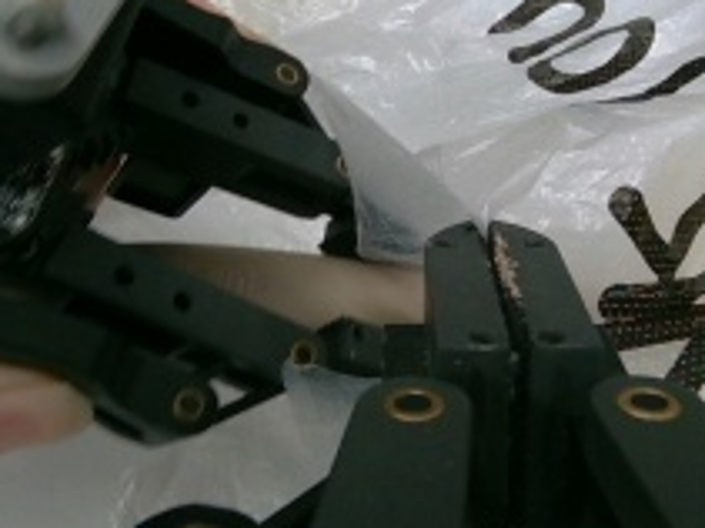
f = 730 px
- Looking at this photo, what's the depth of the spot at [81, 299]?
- Looks like 9.9 cm.
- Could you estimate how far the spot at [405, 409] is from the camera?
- The depth is 9.1 cm.
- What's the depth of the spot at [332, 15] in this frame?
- I'd estimate 27.5 cm.
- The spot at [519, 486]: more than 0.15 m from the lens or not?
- No.
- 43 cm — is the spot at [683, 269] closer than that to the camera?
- Yes.
